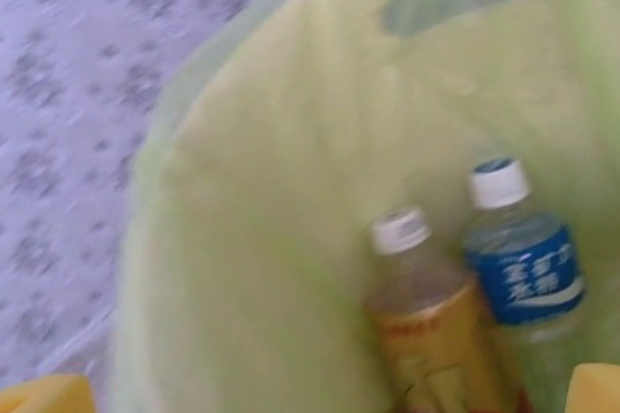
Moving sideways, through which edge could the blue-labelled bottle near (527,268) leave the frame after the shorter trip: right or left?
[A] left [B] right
B
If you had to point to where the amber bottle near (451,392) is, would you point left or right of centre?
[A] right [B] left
A
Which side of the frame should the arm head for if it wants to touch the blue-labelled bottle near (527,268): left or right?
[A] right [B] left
A
